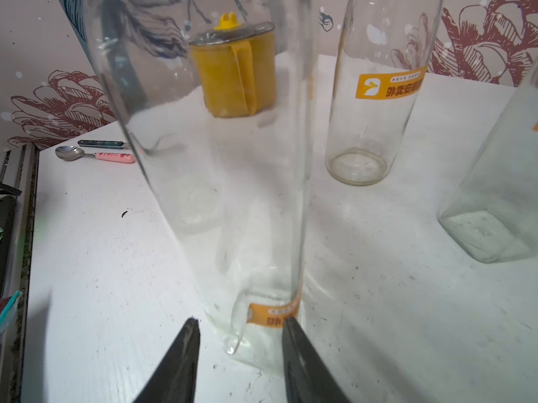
Side offset from my fingertips to the orange label located at (388,86)? Give it in metres.
0.122 m right, approximately.
fingers to the tall corked bottle located at (503,214) how far
Give it in metres.
0.264 m from the fingertips.
For the gripper to line up with the orange label located at (388,86), what vertical move in the gripper's own frame is needed? Give it in metres.
Should be 0.082 m up.
